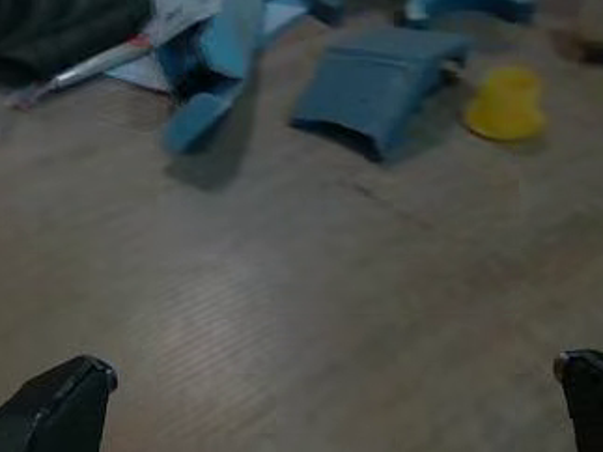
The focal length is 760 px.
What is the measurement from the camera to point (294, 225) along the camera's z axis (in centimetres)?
25.6

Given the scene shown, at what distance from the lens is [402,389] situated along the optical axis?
19.9 cm

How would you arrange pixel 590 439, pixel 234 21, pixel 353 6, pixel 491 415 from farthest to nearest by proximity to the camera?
pixel 353 6 > pixel 234 21 > pixel 491 415 > pixel 590 439

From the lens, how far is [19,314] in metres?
0.223

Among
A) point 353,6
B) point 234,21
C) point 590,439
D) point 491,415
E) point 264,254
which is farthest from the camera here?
point 353,6

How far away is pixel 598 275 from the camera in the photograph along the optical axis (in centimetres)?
23.3

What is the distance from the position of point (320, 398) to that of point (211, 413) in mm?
28

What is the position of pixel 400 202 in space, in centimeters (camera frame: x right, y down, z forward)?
(3.4, -0.8, 26.5)

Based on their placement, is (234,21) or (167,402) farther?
(234,21)

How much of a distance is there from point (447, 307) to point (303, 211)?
64 millimetres

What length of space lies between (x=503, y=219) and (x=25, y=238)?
159 millimetres

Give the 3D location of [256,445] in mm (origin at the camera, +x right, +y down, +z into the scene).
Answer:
(-11, 54, 185)

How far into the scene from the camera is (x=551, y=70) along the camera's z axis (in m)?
0.339

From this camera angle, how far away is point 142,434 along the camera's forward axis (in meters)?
0.188

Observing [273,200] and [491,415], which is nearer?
[491,415]

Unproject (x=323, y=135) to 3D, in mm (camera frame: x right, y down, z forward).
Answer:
(9, -35, 300)

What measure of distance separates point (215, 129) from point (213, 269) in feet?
0.278

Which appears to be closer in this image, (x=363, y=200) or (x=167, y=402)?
(x=167, y=402)

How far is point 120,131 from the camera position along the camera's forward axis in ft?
1.001

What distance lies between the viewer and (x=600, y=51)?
350 mm

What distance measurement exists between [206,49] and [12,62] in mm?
114

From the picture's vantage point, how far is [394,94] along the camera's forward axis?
29.5cm

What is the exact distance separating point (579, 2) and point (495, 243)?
8.00 inches
